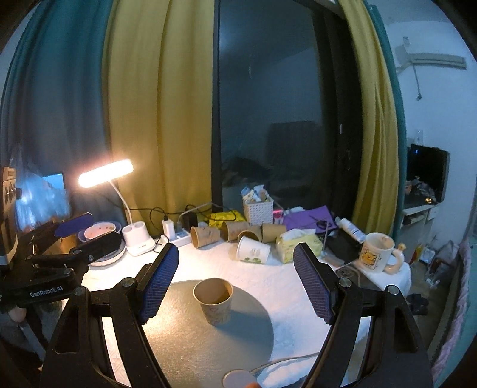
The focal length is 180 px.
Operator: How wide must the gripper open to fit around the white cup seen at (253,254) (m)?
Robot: 0.064 m
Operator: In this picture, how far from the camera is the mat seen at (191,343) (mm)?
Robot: 253 mm
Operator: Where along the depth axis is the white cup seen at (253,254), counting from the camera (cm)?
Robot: 48.3 cm
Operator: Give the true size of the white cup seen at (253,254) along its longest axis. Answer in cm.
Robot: 9.1 cm
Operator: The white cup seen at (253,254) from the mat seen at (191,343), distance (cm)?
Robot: 29.0 cm
